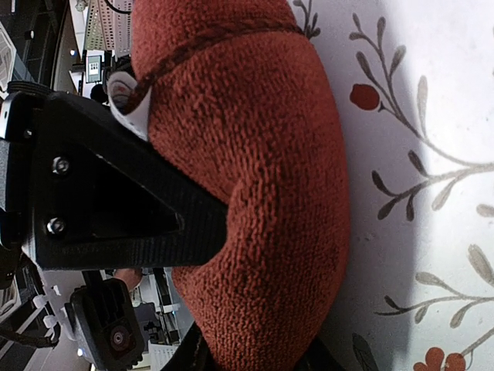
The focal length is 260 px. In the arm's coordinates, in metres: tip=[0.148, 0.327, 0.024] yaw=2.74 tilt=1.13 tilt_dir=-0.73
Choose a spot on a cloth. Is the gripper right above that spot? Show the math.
Cloth: pixel (244, 115)
Where the gripper would land: (296, 302)
Gap right in the image ≈ 0.027 m (measured in the arm's xy plane; from this camera angle, the point appears left of the landing spot)
Gap up in the image ≈ 0.071 m
Image right, in the arm's axes = (cos(yaw), sin(yaw)) = (cos(2.74), sin(2.74)) = (-0.920, 0.391)
Image up, in the arm's axes = (-sin(yaw), cos(yaw)) = (-0.391, -0.920)
Move = gap right × image right + gap up × image up = 0.027 × (-0.920, 0.391) + 0.071 × (-0.391, -0.920) = (-0.053, -0.055) m
Goal = tip + move = (0.148, 0.327) + (-0.053, -0.055) = (0.095, 0.272) m
Distance to move = √((-0.053)² + (-0.055)²) = 0.076 m
Lined up (within 0.02 m)? 0.076 ≥ 0.02, so no
